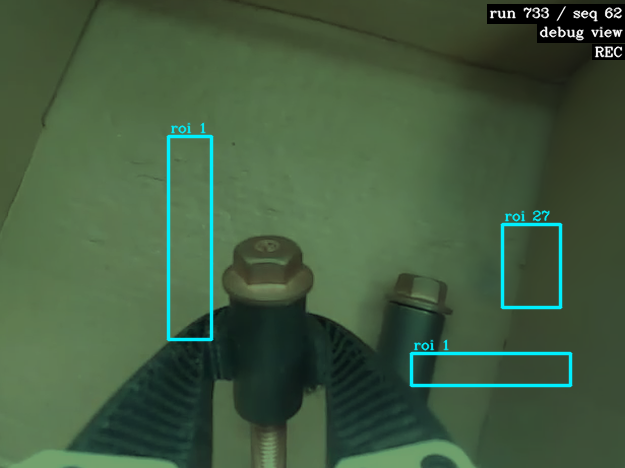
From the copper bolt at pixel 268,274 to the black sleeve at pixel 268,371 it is 1.0 inches.
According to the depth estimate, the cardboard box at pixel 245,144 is 7.7 inches from the camera.
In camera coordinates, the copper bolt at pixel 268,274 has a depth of 4.1 inches.
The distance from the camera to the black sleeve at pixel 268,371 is 4.4 inches.
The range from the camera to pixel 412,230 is 7.4 inches.
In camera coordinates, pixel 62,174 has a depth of 7.9 inches.
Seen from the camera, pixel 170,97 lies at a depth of 7.9 inches.
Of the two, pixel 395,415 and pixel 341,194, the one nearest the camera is pixel 395,415.
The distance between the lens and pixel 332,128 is 7.7 inches.
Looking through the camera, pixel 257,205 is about 7.6 inches away.
